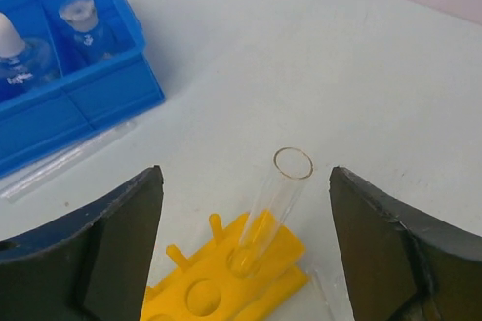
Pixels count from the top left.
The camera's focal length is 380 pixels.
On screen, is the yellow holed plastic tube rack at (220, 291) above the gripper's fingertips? No.
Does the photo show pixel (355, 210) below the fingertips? Yes.
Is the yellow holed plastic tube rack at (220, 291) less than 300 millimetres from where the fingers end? Yes
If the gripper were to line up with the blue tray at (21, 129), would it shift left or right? Relative to my fingers, the blue tray at (21, 129) is on my left.
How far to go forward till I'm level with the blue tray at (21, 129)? Projected onto the approach axis, the distance from the fingertips to the blue tray at (21, 129) comes to 157 millimetres.
